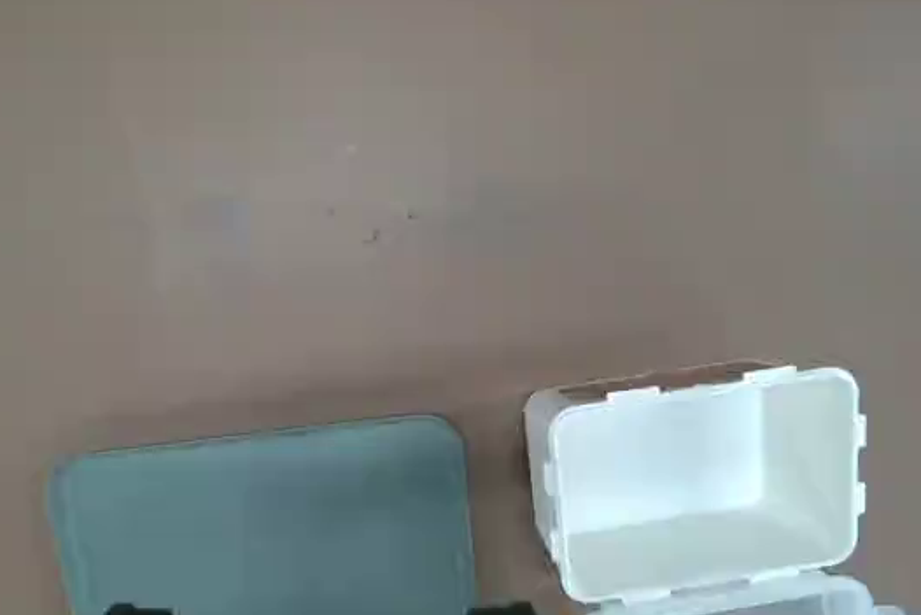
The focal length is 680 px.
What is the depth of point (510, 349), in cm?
56.0
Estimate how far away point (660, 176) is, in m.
0.535
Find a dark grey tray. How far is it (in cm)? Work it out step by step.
Pixel: (305, 551)
Edge pixels: (67, 592), (469, 545)
Size in the image = √((469 - 67)² + (592 - 545)²) = 405 px
Actual size ≈ 35.4 cm
Distance from the camera = focal length × actual size / size in the image = 680 × 35.4 / 405 = 59.4 cm
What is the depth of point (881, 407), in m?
0.577
